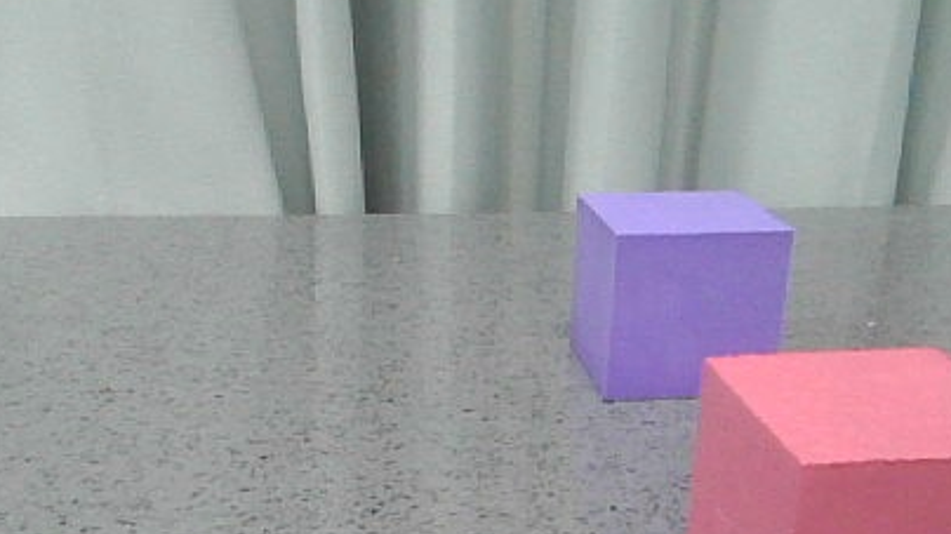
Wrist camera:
(1) Should a centred tool travel away from or towards the left side of the frame to grab the purple cube near [679, 292]?
A. away from B. towards
Solution: A
(2) Pulling a string tight with the pink-red cube near [874, 523] as the anchor and the purple cube near [679, 292] as the far end, which way does it stretch in the image, left or right?
A. right B. left
Solution: B
(3) Scanning the photo from top to bottom, which of the pink-red cube near [874, 523] or the purple cube near [679, 292] would you reach last?
A. the purple cube B. the pink-red cube
Solution: B
